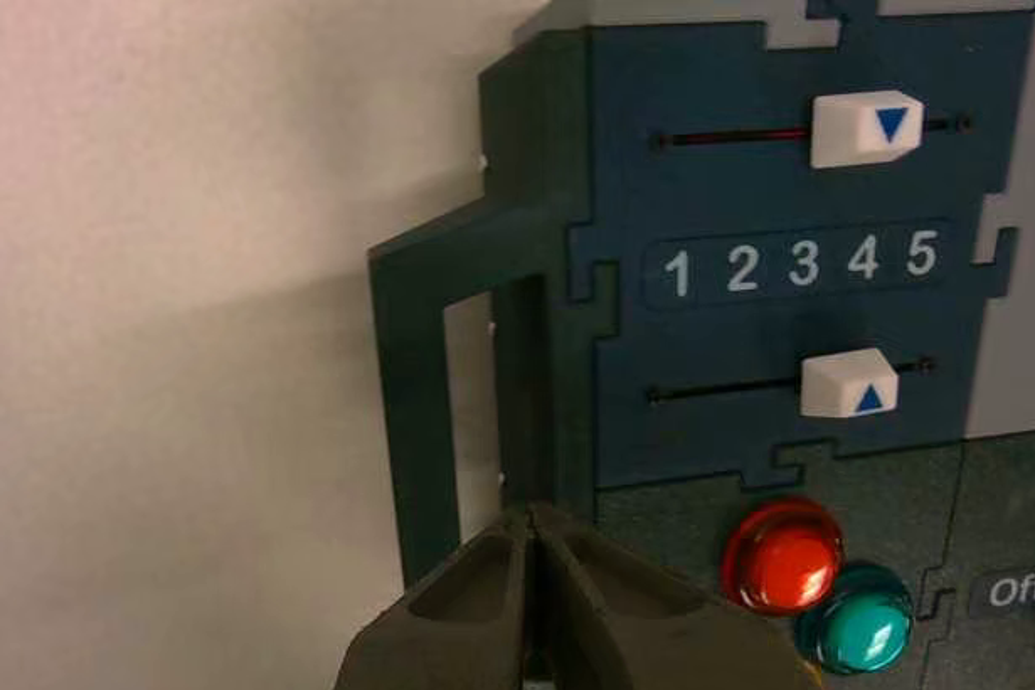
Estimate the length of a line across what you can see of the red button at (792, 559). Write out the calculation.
Actual size ≈ 2.9 cm
Edges: (729, 532), (835, 578)
Size in the image = √((835 - 729)² + (578 - 532)²) = 116 px
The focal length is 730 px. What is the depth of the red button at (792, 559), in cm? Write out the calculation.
Distance from the camera = focal length × actual size / size in the image = 730 × 2.9 / 116 = 18.2 cm
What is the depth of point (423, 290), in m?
0.153
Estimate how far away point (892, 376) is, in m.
0.162
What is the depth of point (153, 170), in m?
0.176
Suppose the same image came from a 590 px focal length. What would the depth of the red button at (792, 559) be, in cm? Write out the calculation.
Distance from the camera = focal length × actual size / size in the image = 590 × 2.9 / 116 = 14.8 cm
